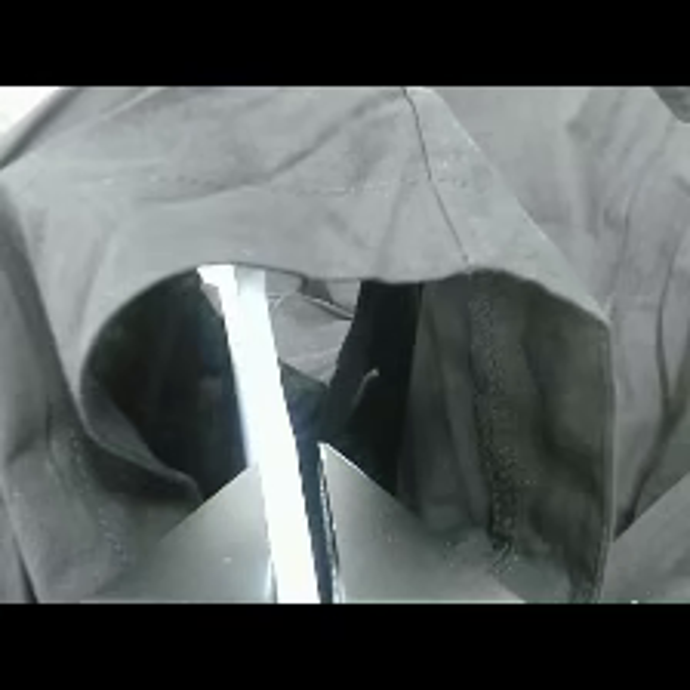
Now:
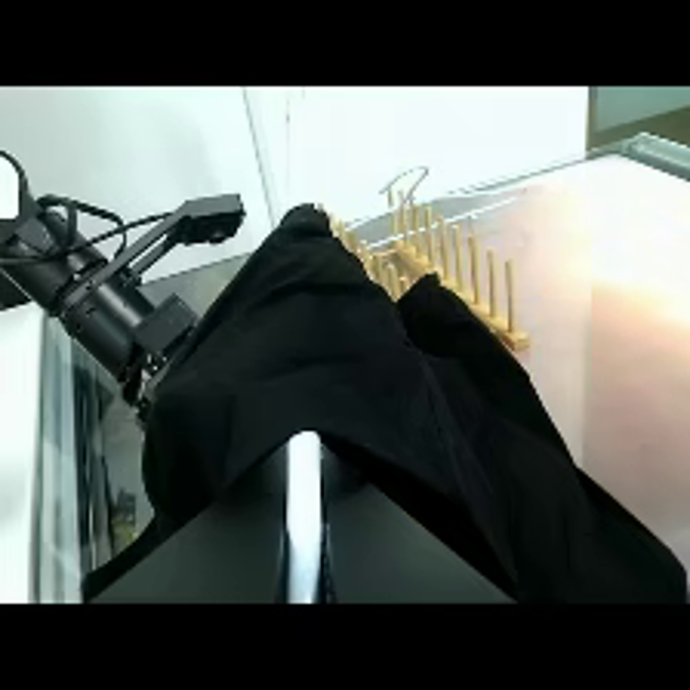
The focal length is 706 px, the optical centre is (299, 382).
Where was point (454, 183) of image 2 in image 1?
out of view
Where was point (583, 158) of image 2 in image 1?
out of view
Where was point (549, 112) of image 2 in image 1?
out of view
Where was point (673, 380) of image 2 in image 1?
out of view
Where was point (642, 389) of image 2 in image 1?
out of view
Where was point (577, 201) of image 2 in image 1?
out of view
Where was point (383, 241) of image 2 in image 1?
out of view
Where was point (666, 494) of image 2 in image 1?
out of view
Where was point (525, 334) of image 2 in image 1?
out of view
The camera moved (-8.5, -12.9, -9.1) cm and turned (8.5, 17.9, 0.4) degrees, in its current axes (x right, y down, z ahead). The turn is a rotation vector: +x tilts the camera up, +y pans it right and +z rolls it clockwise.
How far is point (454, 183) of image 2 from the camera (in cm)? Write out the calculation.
Same point in image 1: out of view, so can't triangulate
Depth by eye ≈ 124.9 cm
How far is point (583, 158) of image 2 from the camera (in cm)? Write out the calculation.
Same point in image 1: out of view, so can't triangulate
Depth by eye ≈ 124.1 cm
